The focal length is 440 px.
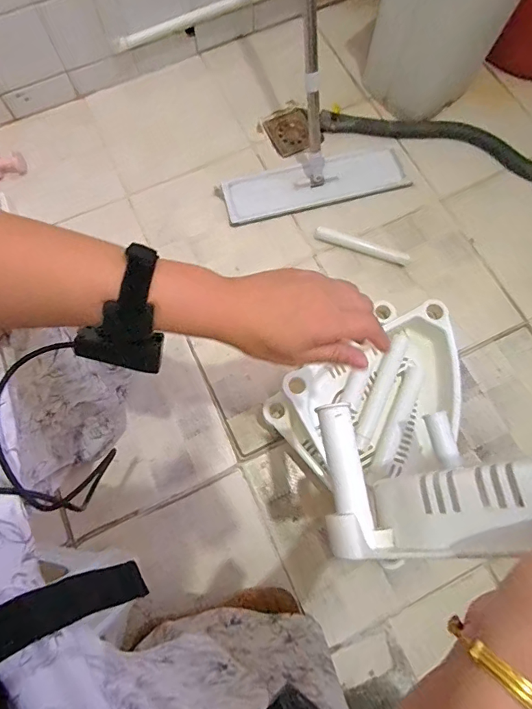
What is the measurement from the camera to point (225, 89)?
3.490 ft

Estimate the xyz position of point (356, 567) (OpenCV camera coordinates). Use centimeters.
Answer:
(14.6, 34.5, 78.5)

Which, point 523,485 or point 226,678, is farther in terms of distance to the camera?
point 226,678

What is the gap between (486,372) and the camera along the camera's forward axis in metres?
0.859

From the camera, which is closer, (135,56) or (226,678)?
(226,678)

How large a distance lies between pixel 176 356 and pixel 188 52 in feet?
2.537

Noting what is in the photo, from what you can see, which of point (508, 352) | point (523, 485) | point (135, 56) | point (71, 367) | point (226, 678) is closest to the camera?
point (523, 485)

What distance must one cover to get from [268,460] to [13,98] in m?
0.975

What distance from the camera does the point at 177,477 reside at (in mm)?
795

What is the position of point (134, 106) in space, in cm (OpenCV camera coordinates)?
(-32.3, -60.7, 100.2)

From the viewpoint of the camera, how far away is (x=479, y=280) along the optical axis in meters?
0.910

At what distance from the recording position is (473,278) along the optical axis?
91.0cm

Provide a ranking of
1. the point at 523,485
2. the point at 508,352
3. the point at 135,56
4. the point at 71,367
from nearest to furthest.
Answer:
the point at 523,485 → the point at 71,367 → the point at 508,352 → the point at 135,56

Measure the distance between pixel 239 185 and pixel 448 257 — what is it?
1.525 ft

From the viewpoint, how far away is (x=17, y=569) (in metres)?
0.339

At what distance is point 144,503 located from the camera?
0.784 metres

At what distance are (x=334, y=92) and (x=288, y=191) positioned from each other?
1.049 ft

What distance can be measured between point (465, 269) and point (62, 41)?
3.236ft

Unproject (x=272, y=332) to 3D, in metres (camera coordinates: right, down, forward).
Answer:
(0.004, -0.019, 0.334)

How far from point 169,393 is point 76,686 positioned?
0.542 metres

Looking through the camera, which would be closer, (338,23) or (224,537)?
(224,537)

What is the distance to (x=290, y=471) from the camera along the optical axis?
0.803 meters

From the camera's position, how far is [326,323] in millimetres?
338
